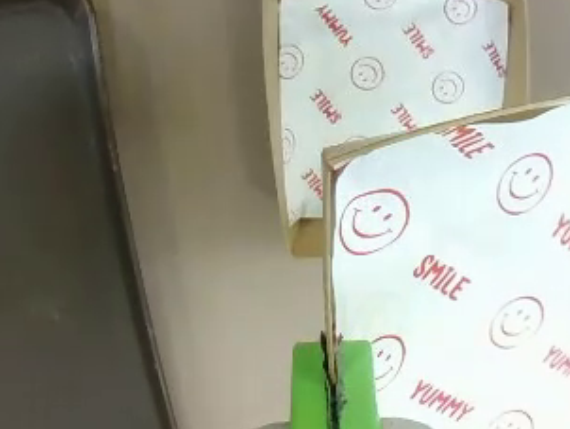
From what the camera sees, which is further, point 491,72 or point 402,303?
point 491,72

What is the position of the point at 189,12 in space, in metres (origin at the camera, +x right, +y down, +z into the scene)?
(-0.050, -0.104, 0.341)

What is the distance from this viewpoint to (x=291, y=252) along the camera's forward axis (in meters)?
0.38

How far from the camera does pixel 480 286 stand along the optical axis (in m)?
0.15

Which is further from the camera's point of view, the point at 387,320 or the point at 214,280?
the point at 214,280

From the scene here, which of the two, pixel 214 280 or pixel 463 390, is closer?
pixel 463 390

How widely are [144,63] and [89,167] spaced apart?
6.6 cm

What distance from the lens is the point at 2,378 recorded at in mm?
423

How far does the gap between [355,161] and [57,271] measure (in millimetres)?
303

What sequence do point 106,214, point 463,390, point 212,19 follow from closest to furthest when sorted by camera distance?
point 463,390 < point 212,19 < point 106,214

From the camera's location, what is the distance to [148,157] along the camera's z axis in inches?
14.59

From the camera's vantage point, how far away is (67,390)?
0.42 m

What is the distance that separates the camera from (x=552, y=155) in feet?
0.48

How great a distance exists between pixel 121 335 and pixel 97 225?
0.07 meters

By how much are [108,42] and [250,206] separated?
0.12m

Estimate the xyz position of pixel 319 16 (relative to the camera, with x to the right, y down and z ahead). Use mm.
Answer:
(18, -102, 341)

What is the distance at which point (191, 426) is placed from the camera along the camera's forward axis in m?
0.44

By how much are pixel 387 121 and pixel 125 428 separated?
26.4cm

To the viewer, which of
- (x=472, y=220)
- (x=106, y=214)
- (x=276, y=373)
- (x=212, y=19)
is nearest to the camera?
(x=472, y=220)

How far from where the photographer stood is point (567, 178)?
5.83 inches

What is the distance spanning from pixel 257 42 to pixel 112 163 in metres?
0.10

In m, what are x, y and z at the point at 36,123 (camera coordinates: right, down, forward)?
(-0.138, -0.049, 0.360)

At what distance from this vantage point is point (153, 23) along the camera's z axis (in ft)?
1.13
